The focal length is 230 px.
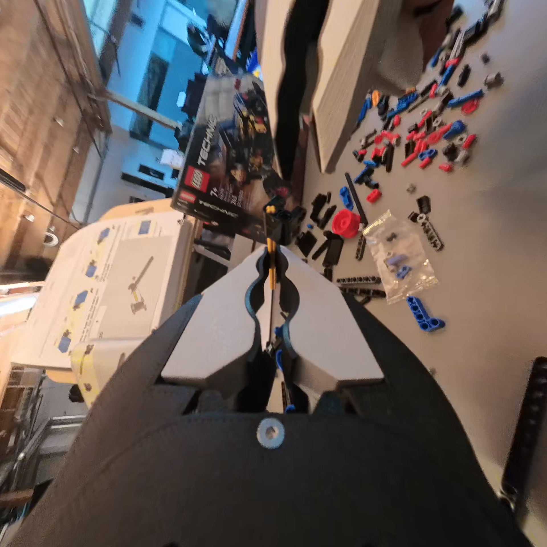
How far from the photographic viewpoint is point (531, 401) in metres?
0.127

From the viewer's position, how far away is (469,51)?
8.17 inches

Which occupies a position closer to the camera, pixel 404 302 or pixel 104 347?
pixel 404 302

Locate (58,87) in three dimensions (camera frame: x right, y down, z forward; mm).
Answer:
(-4175, -3617, 4458)

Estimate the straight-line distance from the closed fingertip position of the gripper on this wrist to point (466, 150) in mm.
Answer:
186

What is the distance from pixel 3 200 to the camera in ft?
13.160

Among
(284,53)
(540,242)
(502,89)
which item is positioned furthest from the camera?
(502,89)

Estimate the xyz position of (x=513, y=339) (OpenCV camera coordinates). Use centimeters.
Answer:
(14.9, 4.1, 14.3)

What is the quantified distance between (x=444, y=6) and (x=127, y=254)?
1.565ft

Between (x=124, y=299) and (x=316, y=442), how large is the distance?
16.47 inches

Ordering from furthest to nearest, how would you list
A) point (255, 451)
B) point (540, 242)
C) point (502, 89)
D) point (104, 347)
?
point (104, 347) → point (502, 89) → point (540, 242) → point (255, 451)

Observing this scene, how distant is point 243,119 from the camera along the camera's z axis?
365 millimetres

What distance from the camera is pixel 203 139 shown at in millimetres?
325

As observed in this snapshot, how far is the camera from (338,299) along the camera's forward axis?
3.62 inches

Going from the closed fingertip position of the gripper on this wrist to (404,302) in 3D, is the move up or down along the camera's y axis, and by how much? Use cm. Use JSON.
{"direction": "down", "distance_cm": 4.1}

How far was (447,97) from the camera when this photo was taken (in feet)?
0.688

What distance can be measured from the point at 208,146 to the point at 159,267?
206 mm

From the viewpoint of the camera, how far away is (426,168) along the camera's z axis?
0.218 metres

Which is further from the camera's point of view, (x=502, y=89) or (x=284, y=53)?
(x=502, y=89)

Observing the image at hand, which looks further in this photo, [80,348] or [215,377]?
[80,348]

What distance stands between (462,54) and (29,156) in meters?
6.485

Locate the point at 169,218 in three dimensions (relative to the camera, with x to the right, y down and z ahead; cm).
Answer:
(-19.4, -10.2, 42.8)

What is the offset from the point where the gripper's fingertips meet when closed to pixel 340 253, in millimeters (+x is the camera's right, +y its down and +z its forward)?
(85, -9, 140)

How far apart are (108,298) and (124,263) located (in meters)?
0.066

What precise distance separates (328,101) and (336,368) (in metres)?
0.103

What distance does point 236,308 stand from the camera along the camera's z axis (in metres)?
0.088

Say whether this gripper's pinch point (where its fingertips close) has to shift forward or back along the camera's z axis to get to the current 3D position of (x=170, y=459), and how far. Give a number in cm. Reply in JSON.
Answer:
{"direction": "back", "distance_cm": 10.6}
